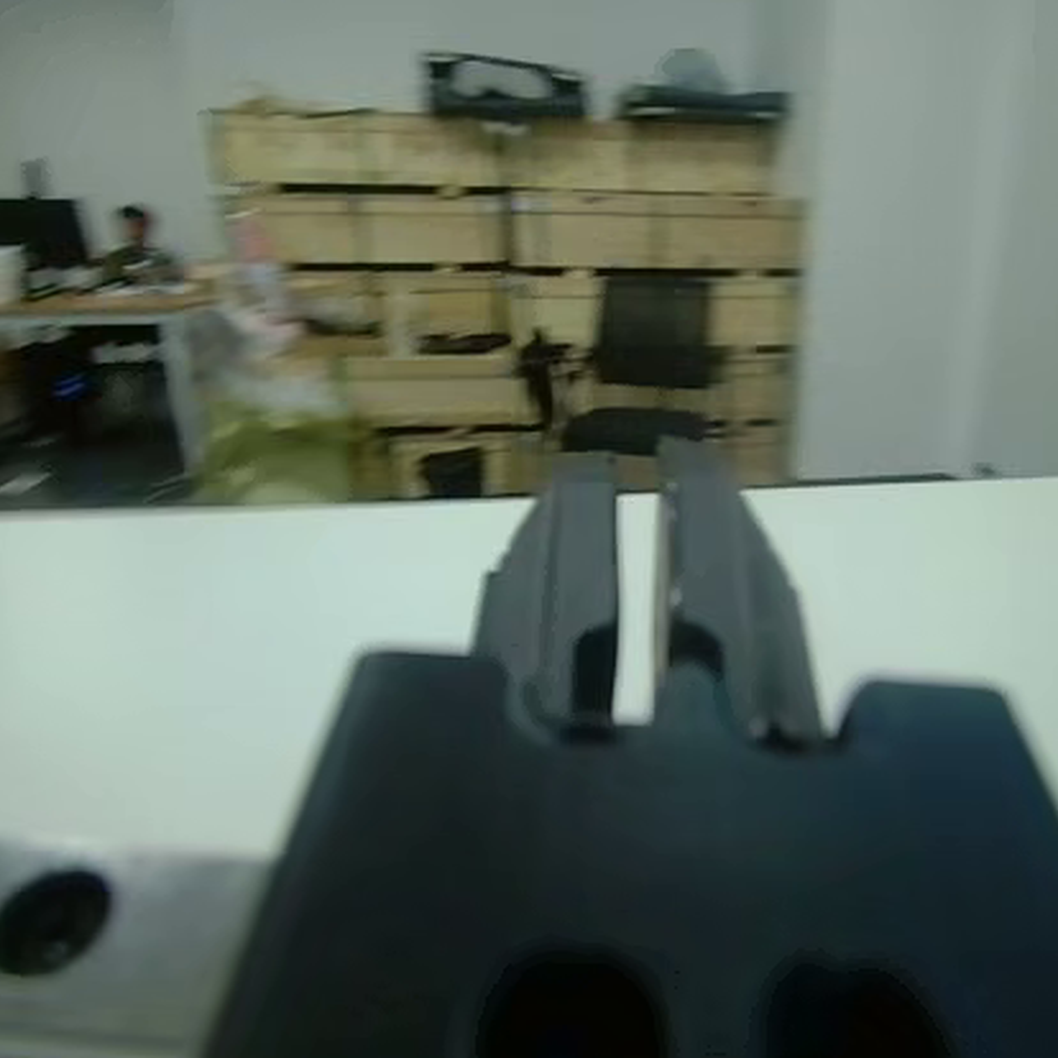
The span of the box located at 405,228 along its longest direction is 1.5 ft.
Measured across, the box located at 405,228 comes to 0.7 ft.
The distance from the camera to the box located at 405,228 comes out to 8.2 ft.
